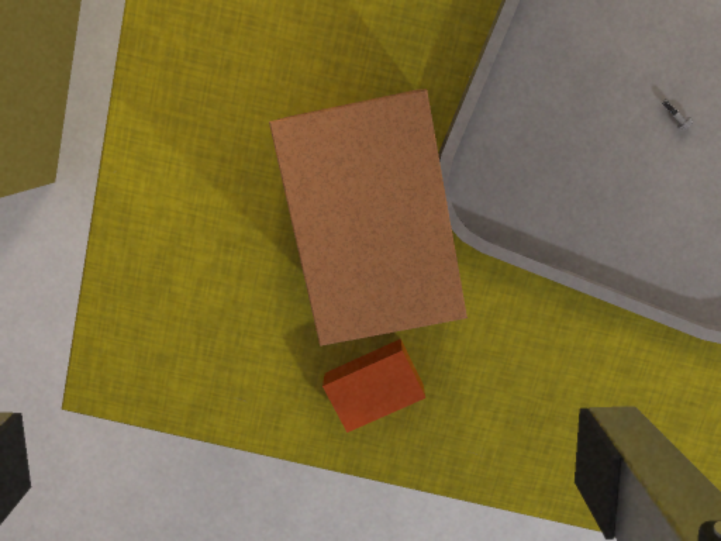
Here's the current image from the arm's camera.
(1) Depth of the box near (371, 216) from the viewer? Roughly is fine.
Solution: 38 cm
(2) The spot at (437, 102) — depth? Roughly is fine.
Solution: 46 cm
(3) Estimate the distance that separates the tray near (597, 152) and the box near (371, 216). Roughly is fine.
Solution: 17 cm
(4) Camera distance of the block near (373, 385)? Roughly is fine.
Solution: 48 cm
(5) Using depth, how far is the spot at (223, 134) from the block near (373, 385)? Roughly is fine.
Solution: 19 cm
